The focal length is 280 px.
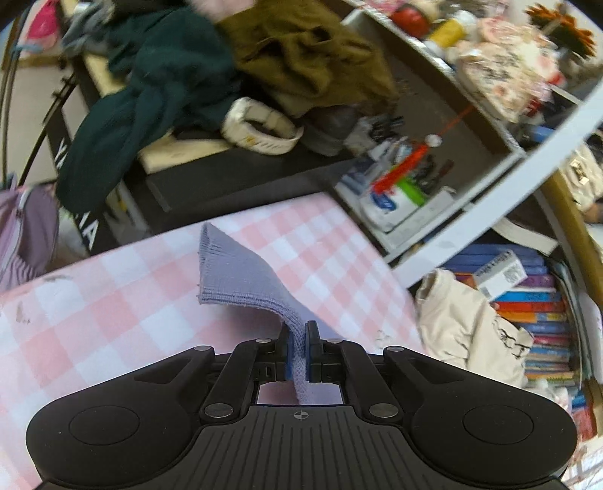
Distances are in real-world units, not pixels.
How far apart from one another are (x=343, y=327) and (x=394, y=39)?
21.16 inches

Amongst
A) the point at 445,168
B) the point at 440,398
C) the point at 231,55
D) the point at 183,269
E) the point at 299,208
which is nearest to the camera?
the point at 440,398

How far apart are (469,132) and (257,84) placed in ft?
1.609

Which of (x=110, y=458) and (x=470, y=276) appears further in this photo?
(x=470, y=276)

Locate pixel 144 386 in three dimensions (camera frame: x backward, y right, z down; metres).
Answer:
(-0.063, -0.043, 0.035)

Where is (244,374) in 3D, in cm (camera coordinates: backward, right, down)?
(-7.7, -1.7, 3.4)

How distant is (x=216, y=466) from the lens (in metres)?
0.041

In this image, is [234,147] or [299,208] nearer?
[234,147]

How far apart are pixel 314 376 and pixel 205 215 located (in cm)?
19.0

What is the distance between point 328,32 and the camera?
23.3cm

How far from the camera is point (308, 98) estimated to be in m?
0.280

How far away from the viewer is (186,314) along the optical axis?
0.570 feet

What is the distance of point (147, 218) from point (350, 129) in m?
0.274

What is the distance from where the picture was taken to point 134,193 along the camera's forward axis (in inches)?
8.53

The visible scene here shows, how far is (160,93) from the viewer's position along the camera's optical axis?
0.200 m

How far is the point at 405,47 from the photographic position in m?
0.401

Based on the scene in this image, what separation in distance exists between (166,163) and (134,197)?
0.043 m

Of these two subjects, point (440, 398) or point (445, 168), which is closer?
point (440, 398)

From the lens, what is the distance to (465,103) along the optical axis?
1.304ft

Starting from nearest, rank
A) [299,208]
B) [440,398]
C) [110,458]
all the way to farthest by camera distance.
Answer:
[110,458] < [440,398] < [299,208]

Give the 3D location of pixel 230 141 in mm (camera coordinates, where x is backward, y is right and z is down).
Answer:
(-283, -79, -131)

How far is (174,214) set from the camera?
8.30 inches

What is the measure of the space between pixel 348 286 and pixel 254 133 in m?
0.203
